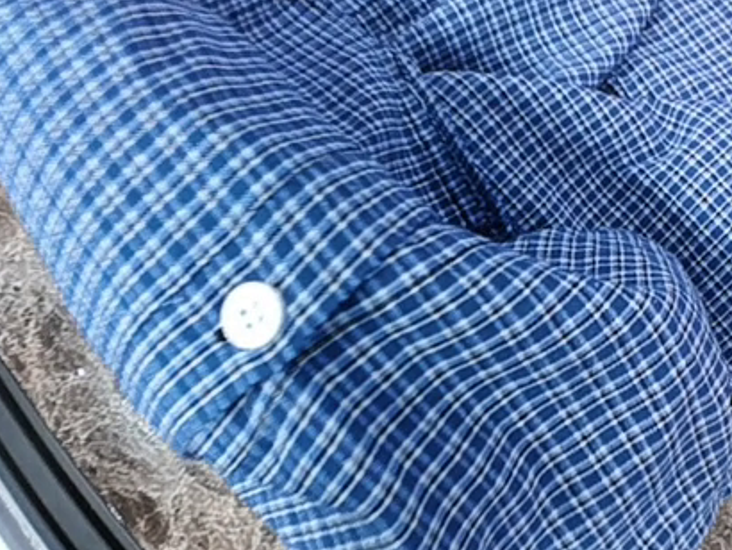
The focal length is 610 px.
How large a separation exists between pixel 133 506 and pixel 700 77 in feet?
1.074

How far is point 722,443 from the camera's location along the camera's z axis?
0.479 feet

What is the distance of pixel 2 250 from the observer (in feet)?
1.088

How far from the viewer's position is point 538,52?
226mm

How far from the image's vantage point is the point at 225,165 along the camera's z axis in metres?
0.115

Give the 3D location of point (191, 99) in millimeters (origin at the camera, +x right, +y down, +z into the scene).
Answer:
(-36, -36, 119)

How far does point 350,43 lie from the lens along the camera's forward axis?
0.216 m

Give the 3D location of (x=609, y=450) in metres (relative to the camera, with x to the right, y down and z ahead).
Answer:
(0.057, 0.041, 0.131)

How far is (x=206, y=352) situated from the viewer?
0.114 metres

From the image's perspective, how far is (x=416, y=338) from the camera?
0.119 meters

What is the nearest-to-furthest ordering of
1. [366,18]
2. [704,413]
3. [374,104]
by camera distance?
[704,413] < [374,104] < [366,18]

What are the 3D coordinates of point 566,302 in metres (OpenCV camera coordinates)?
(0.043, 0.006, 0.125)

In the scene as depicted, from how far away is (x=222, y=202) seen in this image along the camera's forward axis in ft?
0.375

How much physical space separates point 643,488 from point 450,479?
0.055 meters

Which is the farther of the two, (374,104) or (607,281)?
(374,104)

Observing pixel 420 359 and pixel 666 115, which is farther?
pixel 666 115

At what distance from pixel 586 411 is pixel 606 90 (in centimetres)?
14.9

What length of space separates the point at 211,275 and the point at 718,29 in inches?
8.85

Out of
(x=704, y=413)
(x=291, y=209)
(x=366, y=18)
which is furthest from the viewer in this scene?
(x=366, y=18)

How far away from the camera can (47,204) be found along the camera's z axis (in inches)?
4.76

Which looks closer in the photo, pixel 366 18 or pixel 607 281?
pixel 607 281

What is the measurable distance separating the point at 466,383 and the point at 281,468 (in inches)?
1.62

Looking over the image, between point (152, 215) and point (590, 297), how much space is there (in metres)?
0.093
